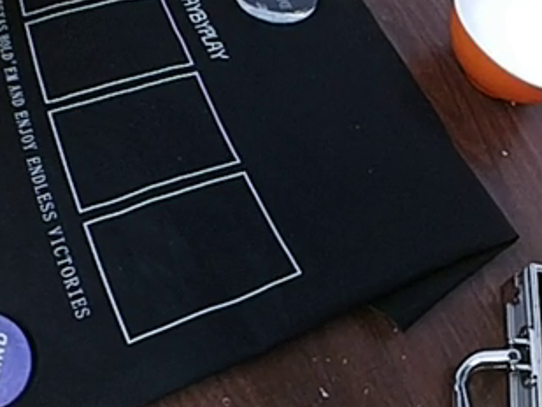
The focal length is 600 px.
Along the viewing direction, how far away is pixel 474,39 in m?
In this image, the depth of pixel 474,39 is roughly 0.363 m.

Report the depth value at pixel 306,290. Answer in m.
The photo places pixel 306,290 at a depth of 0.304 m.

Estimate the distance between the camera and pixel 34,60. Answer in m.
Seen from the camera, pixel 34,60 lies at a depth of 0.347 m.

Is the gap between the camera and pixel 164,64 smaller than 0.87 m?
yes

Measure pixel 34,60 to pixel 474,39, straight line. Answer in m.
The distance separating pixel 34,60 and pixel 474,39 is roughly 0.280 m.

Tell me the distance from the viewpoint to pixel 202,148. Answer in m.
From the viewpoint of this photo, pixel 202,148 is 0.339 m away.

how far is it pixel 95,400 to pixel 16,218
Answer in m.
Pixel 95,400 and pixel 16,218 sit about 0.105 m from each other.

